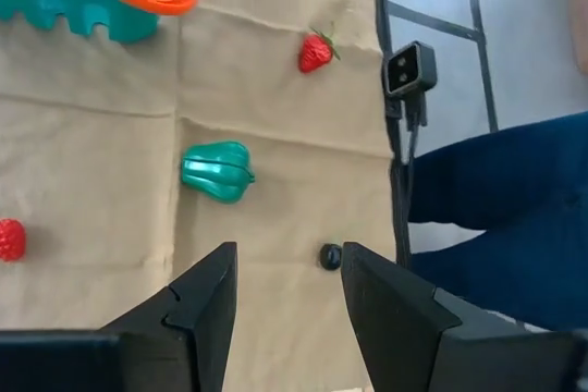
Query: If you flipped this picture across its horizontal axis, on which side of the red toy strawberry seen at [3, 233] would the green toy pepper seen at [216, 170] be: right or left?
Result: right
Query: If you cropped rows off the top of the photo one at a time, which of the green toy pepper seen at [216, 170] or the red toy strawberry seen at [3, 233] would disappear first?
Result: the green toy pepper
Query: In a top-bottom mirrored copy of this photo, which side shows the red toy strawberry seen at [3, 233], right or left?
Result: left
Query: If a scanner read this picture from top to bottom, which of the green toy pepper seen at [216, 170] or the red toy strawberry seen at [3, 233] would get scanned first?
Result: the green toy pepper
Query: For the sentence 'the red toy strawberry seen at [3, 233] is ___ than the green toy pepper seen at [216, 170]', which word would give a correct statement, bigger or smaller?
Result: smaller
